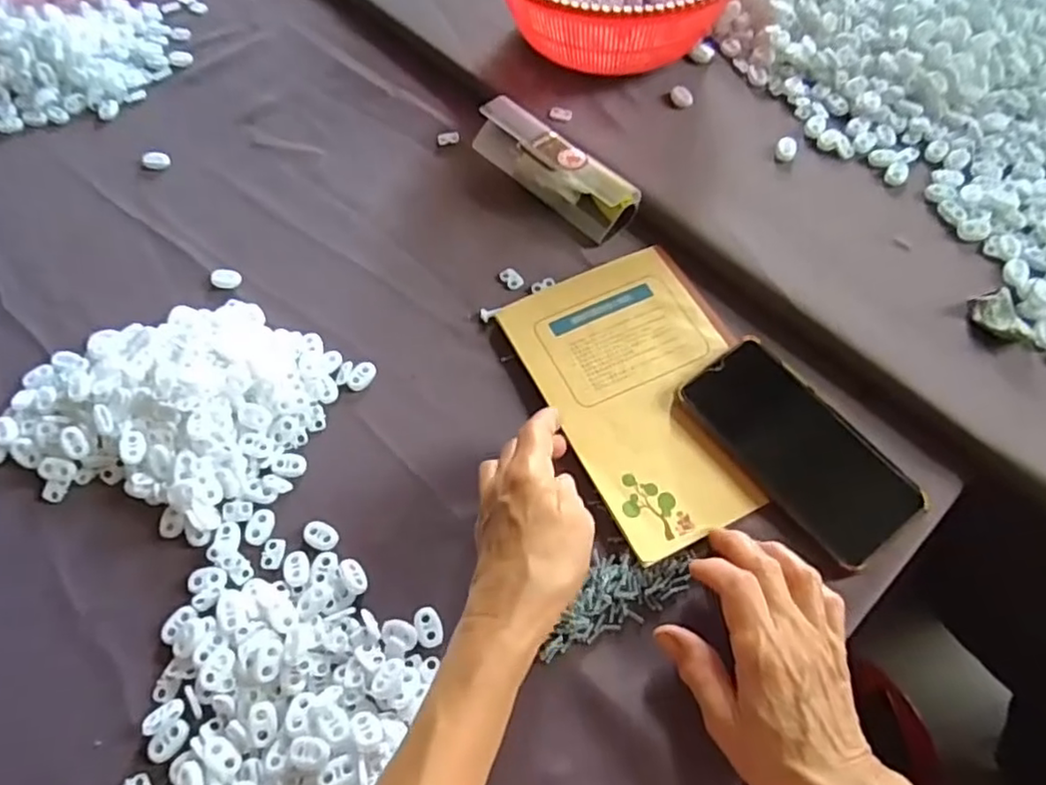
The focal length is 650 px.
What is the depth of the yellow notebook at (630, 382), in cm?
44.8
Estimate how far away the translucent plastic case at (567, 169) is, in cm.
52.4
